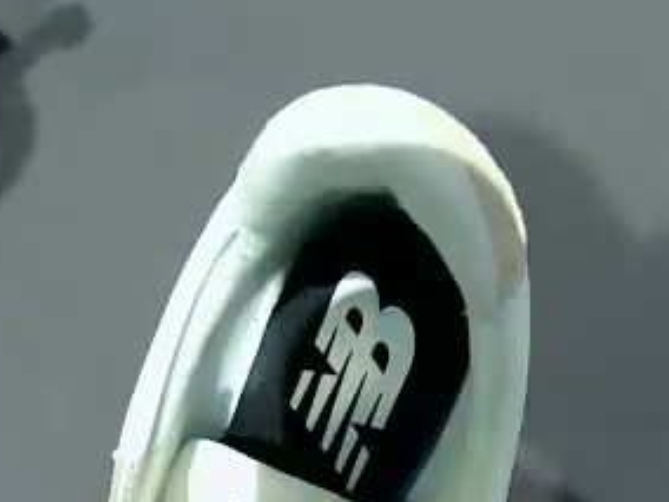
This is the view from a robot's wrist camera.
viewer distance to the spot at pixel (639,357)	0.164 meters.
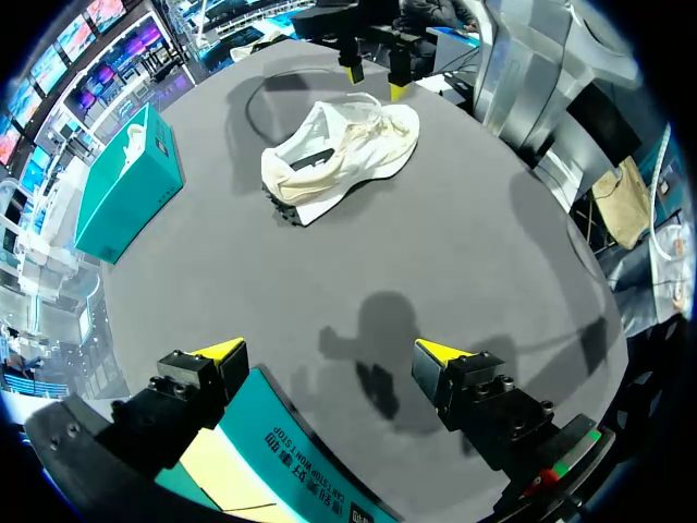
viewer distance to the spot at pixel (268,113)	0.440 meters.
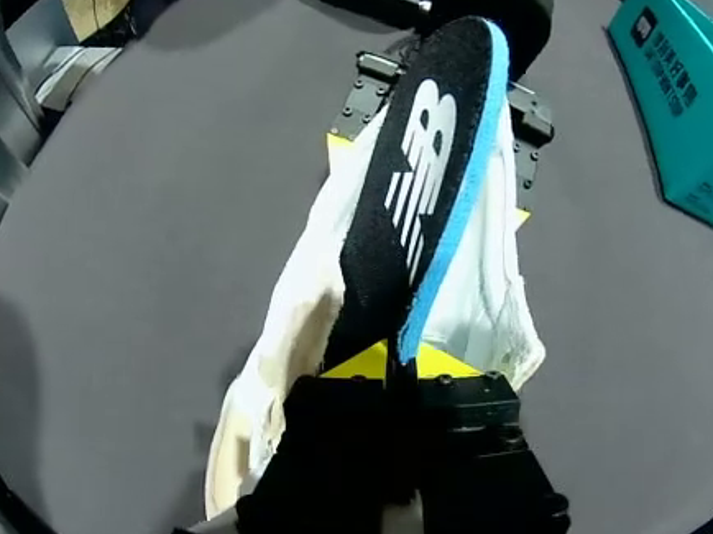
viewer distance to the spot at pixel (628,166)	0.258 meters.
